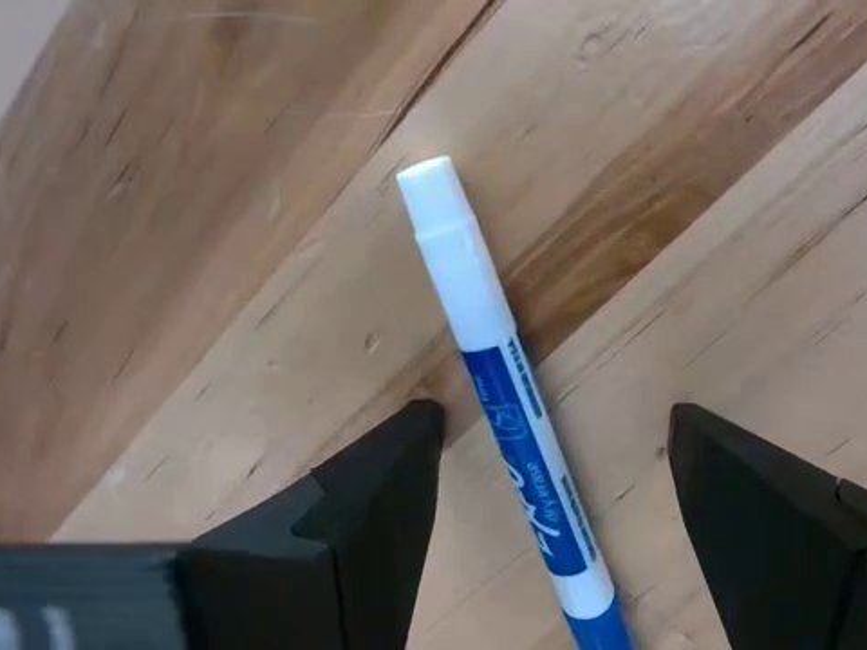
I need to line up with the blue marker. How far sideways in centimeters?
Left 1.0 cm

